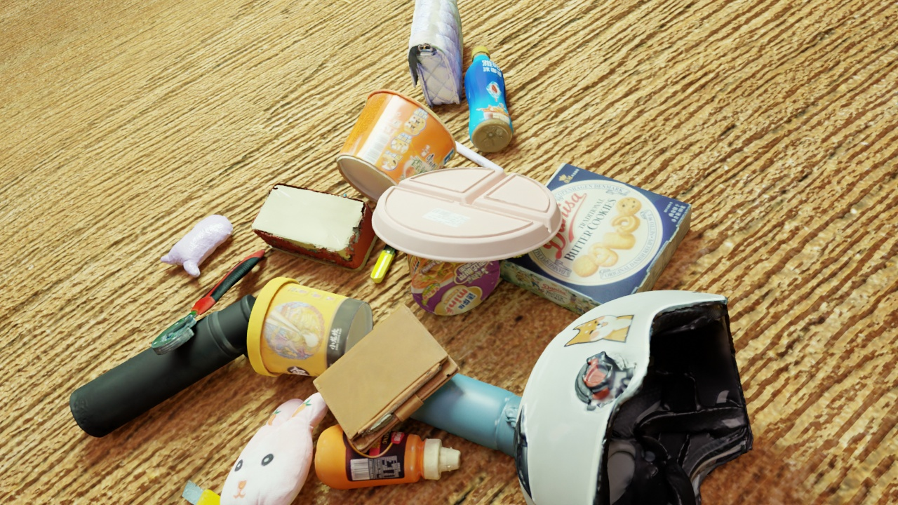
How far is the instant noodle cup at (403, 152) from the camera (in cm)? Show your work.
Edges: (424, 106), (365, 196)
True size parallel to the image plane ~ 15.2 cm
Apparent size = sqrt((424 - 365)**2 + (196 - 106)**2) = 108 px
Focal length ~ 640 px
Depth = focal length * true size / apparent size = 640 * 15.2 / 108 = 90.1 cm
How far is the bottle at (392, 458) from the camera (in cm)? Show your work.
Edges: (315, 450), (458, 467)
True size parallel to the image plane ~ 15.2 cm
Apparent size = sqrt((458 - 315)**2 + (467 - 450)**2) = 144 px
Depth = focal length * true size / apparent size = 640 * 15.2 / 144 = 67.6 cm
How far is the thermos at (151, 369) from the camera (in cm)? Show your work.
Edges: (73, 417), (251, 313)
True size parallel to the image plane ~ 25.4 cm
Apparent size = sqrt((251 - 73)**2 + (417 - 313)**2) = 206 px
Depth = focal length * true size / apparent size = 640 * 25.4 / 206 = 78.9 cm
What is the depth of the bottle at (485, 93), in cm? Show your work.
Edges: (475, 46), (496, 152)
True size parallel to the image plane ~ 16.9 cm
Apparent size = sqrt((496 - 475)**2 + (152 - 46)**2) = 108 px
Depth = focal length * true size / apparent size = 640 * 16.9 / 108 = 100.1 cm
